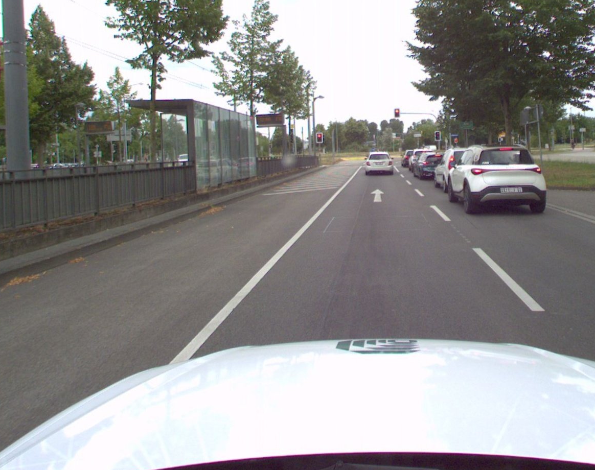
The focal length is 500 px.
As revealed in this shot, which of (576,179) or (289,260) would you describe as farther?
(576,179)

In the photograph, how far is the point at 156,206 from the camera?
12061 mm

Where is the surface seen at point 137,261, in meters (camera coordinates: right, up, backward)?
(-2.22, -0.32, -7.67)

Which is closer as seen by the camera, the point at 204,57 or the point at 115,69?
the point at 204,57

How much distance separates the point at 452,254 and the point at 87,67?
4576 centimetres

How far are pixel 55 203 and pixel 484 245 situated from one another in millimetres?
6962

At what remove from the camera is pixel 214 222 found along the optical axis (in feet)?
37.8

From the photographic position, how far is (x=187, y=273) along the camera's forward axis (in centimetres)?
674

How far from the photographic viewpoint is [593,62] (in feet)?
64.0

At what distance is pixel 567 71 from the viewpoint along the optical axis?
20688 mm

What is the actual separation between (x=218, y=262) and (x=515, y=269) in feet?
13.1

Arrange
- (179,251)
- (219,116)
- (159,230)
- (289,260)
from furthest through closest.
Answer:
(219,116), (159,230), (179,251), (289,260)

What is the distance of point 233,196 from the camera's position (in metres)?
16.6

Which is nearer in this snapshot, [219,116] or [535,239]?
[535,239]

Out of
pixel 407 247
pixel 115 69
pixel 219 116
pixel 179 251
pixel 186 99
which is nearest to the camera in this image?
pixel 407 247

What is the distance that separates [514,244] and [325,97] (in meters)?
36.9

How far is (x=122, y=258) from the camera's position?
7.97 m

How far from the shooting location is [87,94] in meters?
44.3

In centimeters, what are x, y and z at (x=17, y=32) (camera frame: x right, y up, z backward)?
(-445, 325, -830)

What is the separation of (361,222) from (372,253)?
3194mm

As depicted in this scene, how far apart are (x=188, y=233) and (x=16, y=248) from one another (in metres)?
2.96

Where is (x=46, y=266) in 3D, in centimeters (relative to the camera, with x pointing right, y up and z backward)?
(-332, -36, -746)

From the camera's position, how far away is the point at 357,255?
23.7ft
